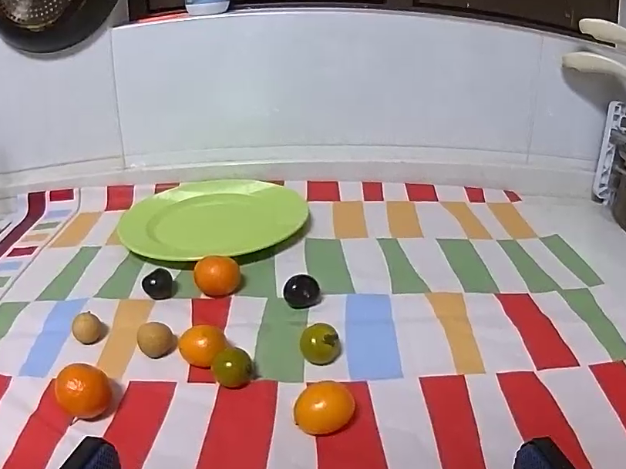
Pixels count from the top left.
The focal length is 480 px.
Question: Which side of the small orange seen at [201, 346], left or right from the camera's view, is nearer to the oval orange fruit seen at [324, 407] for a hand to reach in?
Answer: right

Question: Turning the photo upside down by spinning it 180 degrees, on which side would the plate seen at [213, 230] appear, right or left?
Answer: right

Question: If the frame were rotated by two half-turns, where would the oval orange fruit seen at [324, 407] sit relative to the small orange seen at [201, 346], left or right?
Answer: right

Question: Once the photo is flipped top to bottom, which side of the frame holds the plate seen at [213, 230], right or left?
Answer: left

